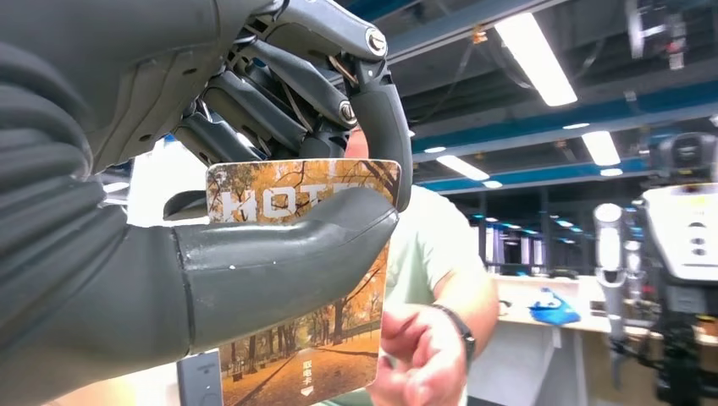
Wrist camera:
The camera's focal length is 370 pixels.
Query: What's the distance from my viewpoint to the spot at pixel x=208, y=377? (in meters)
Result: 0.389 meters, roughly.
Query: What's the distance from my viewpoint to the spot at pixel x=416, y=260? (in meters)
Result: 0.681 meters, roughly.
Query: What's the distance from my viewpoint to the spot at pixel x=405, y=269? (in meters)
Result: 0.683 meters, roughly.
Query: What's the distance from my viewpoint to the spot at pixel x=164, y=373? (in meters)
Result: 0.401 meters, roughly.
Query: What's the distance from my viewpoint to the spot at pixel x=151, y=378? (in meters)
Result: 0.393 meters, roughly.
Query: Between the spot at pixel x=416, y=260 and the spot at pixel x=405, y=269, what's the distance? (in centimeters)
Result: Close to 2.7 centimeters.
